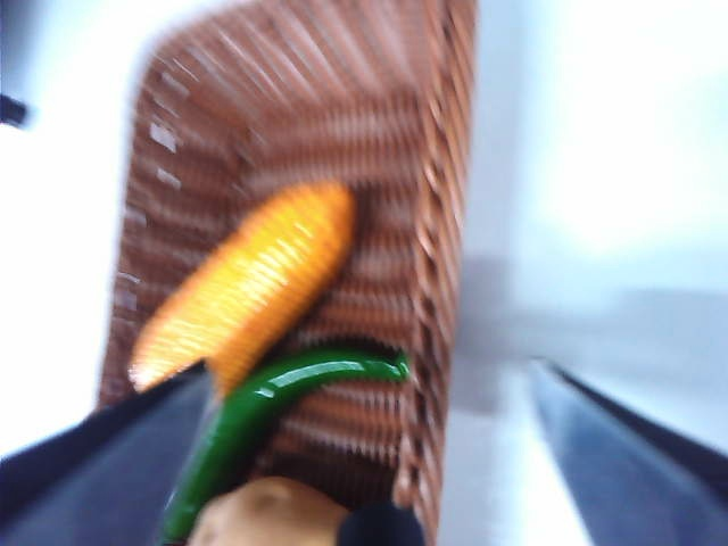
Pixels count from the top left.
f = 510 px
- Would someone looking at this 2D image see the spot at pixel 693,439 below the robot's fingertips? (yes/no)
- Yes.
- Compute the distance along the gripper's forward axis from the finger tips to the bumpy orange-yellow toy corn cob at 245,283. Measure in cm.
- Close to 9.5 cm.
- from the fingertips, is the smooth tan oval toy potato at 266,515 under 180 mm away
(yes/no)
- Yes.
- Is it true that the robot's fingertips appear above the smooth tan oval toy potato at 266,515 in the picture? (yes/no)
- Yes.
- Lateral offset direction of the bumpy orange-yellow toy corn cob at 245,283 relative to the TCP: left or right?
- For the bumpy orange-yellow toy corn cob at 245,283, it's left.
